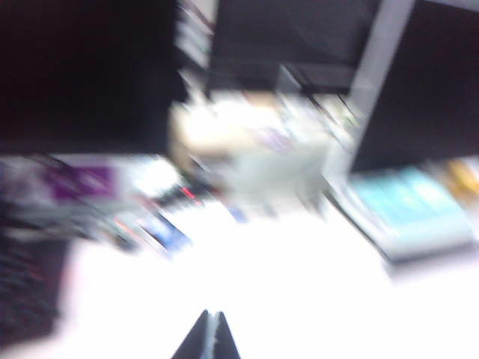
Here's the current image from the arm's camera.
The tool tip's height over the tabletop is 0.374 meters.
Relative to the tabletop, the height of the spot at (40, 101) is 0.318 meters.
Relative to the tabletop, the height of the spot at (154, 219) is 0.023 meters.
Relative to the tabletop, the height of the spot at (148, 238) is 0.017 meters.
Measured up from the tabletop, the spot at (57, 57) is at 0.365 meters.
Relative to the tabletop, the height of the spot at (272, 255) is 0.000 meters.
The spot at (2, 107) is 0.310 meters above the tabletop.
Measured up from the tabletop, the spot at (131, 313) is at 0.000 meters.
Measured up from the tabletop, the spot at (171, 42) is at 0.388 meters.
